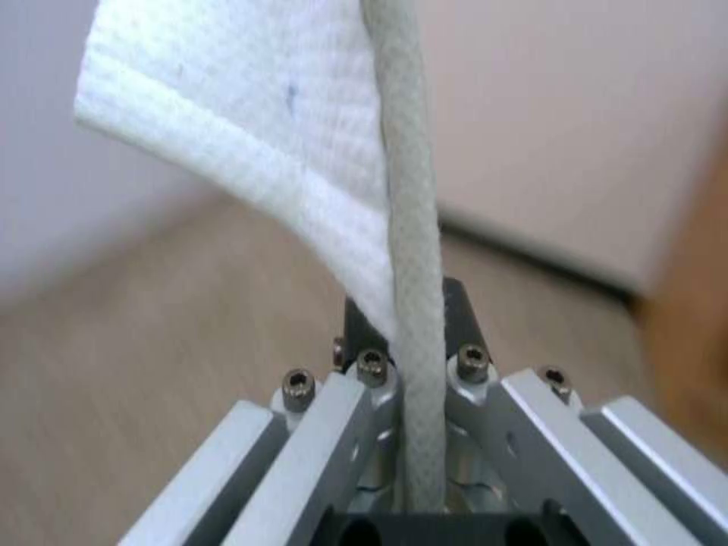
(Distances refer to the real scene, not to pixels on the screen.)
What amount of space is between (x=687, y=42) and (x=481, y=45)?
372 mm

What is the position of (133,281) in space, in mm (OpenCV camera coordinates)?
(-467, 10, 741)

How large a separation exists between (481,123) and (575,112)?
0.657ft

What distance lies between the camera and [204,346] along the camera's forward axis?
2.121 feet

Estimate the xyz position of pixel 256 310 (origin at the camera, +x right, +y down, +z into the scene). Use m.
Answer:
(-0.212, 0.053, 0.728)

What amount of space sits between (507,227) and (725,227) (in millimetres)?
409

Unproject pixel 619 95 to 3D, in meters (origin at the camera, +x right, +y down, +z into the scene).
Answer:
(0.521, -0.275, 0.749)

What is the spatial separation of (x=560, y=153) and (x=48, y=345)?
1.031m

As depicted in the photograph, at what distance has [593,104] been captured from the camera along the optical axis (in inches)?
30.44

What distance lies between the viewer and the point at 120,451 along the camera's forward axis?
500 millimetres

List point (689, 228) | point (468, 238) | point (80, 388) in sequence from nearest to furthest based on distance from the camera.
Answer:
point (80, 388) → point (689, 228) → point (468, 238)

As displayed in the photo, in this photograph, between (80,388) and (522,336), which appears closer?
(80,388)

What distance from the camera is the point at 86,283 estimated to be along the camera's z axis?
71.7 cm

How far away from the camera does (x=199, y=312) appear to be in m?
0.705

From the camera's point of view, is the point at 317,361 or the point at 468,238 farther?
the point at 468,238

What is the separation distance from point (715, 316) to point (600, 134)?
348 millimetres

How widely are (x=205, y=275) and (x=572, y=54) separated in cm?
84.2

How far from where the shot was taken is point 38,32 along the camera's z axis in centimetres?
61.3

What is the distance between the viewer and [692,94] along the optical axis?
2.297 feet

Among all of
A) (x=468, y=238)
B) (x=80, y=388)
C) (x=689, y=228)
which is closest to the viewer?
(x=80, y=388)

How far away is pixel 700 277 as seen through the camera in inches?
25.40

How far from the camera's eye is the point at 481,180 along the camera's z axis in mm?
936
